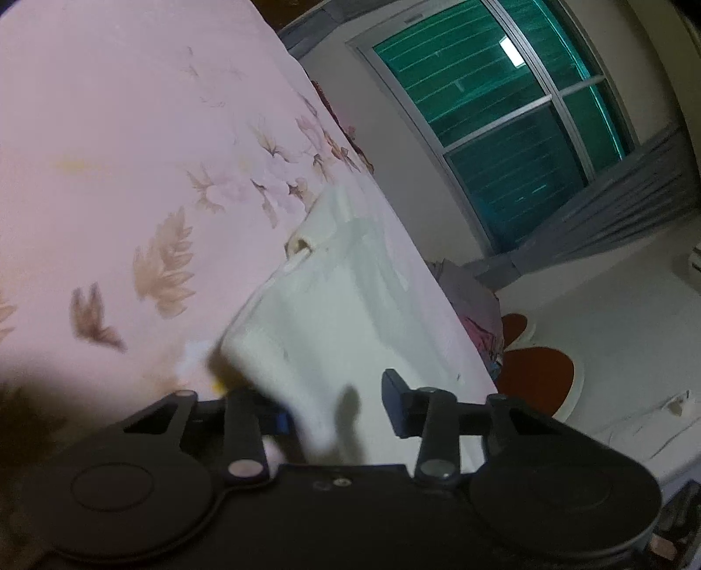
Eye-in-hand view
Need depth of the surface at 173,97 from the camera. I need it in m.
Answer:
0.146 m.
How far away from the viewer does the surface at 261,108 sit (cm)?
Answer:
24.3 cm.
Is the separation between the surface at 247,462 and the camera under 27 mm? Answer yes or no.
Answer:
No.
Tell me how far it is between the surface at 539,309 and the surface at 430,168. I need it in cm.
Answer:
115.1 cm.
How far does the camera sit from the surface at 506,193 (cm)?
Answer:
175.3 cm.
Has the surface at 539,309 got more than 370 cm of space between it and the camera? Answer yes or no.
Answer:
No.
